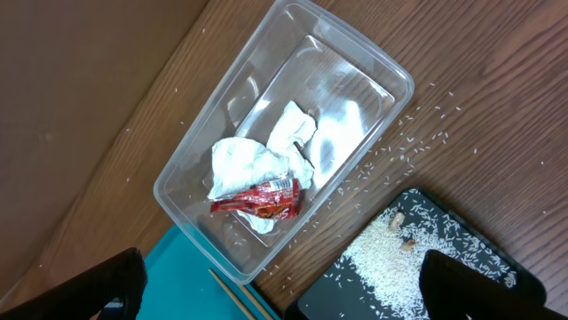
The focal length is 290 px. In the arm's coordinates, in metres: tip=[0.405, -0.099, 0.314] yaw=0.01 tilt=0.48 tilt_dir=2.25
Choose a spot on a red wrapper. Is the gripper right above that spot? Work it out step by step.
Red wrapper: pixel (269, 200)
Where the gripper would land: (354, 170)
Offset right in the image: about -0.115 m
Offset up in the image: about -0.044 m
Image right, in the arm's axes = (cos(yaw), sin(yaw)) = (cos(0.01), sin(0.01)) = (1.000, 0.010)
Image up, in the arm's axes = (-sin(yaw), cos(yaw)) = (-0.010, 1.000)
Move = offset right * image right + offset up * image up = -0.115 * (1.000, 0.010) + (-0.044) * (-0.010, 1.000) = (-0.115, -0.045) m
Goal = tip + move = (0.405, -0.099) + (-0.115, -0.045) = (0.290, -0.144) m
Distance to move = sqrt((-0.115)^2 + (-0.045)^2) = 0.123 m
Lined up (within 0.02 m)? 0.123 >= 0.02, so no
